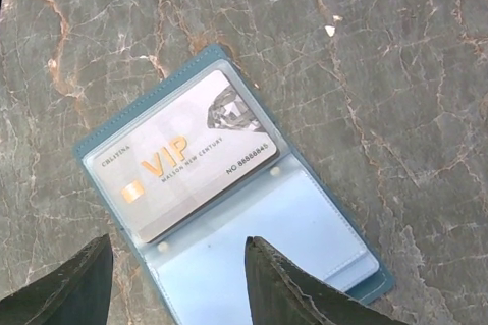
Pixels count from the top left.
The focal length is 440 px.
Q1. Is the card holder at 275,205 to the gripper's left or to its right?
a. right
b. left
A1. a

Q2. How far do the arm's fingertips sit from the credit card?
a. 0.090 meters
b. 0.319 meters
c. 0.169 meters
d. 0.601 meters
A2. a

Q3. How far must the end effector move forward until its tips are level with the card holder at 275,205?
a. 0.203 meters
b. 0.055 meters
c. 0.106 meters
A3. b

